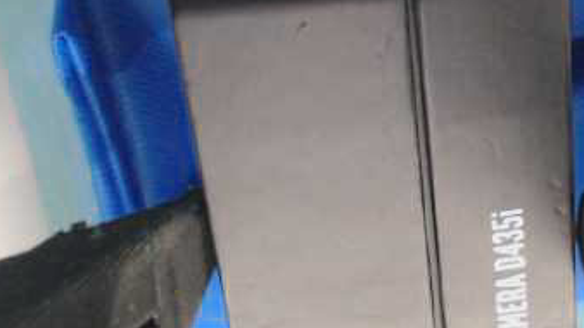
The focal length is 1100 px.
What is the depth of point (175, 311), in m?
0.15
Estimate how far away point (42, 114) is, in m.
0.19
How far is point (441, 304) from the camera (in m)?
0.16
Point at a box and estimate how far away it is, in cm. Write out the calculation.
Pixel: (351, 19)
Endpoints: (201, 161), (567, 153)
Span in pixels = √((567 − 201)² + (161 − 153)²) = 366 px
True span ≈ 5.0 cm
Distance = focal length × true span ÷ span in pixels = 1100 × 5.0 ÷ 366 = 15.0 cm
